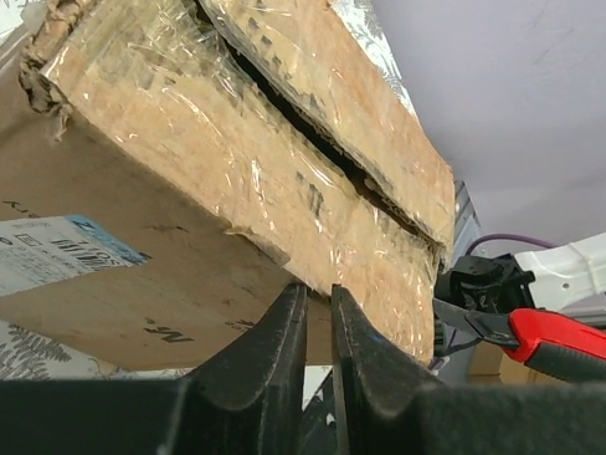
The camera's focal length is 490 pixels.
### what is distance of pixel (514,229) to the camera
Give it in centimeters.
81.7

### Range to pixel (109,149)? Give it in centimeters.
10.5

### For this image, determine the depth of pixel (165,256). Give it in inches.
5.8

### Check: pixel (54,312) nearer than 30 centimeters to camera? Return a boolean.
true

